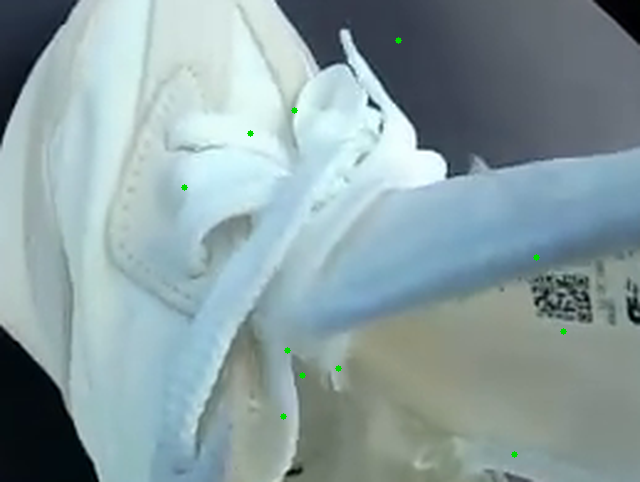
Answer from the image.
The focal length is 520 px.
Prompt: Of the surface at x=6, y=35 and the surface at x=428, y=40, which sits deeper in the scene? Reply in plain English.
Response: Looks like the surface at x=428, y=40.

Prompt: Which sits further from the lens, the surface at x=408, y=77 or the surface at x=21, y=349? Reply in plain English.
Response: the surface at x=408, y=77

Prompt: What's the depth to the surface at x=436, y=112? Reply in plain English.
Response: Approximately 27.0 centimetres.

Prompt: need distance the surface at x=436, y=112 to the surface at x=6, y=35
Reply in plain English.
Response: The distance is about 20.6 centimetres.

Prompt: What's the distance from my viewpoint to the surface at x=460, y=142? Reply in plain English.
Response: It's roughly 27.4 centimetres from the lens.

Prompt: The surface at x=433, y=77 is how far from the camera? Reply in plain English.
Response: Close to 27.7 centimetres.

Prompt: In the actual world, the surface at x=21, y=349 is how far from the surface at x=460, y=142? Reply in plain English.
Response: About 23.3 centimetres, straight-line.

